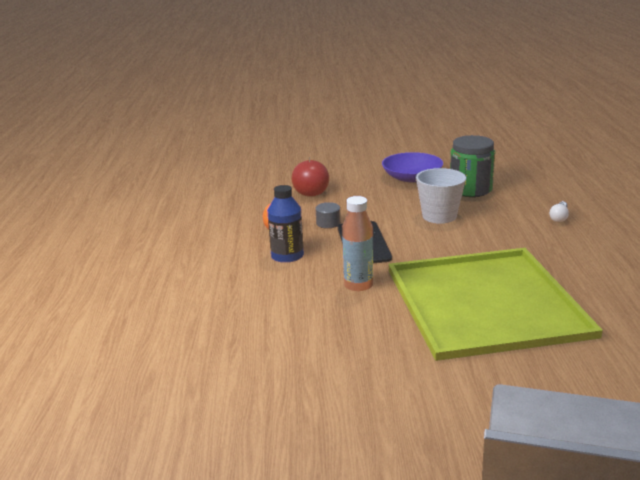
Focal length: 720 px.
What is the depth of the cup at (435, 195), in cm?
130.3
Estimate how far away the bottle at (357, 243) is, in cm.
114.9
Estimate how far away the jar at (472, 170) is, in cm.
144.0
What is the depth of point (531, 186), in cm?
146.7
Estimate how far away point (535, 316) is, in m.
1.031
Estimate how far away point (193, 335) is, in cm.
103.0
